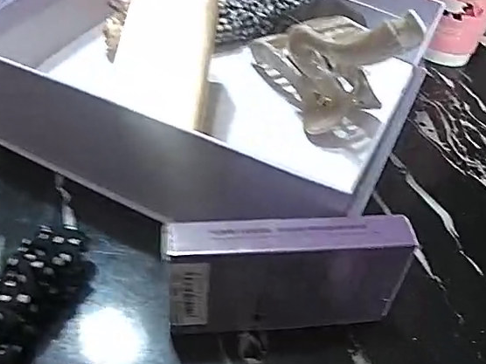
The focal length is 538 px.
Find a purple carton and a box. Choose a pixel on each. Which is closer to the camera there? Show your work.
Purple carton: at (291, 278), depth ≈ 19.4 cm
Box: at (173, 178), depth ≈ 22.3 cm
Depths: 19.4 < 22.3
Answer: purple carton
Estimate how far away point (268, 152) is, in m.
0.285
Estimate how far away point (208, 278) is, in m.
0.184
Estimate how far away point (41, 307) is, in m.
0.194
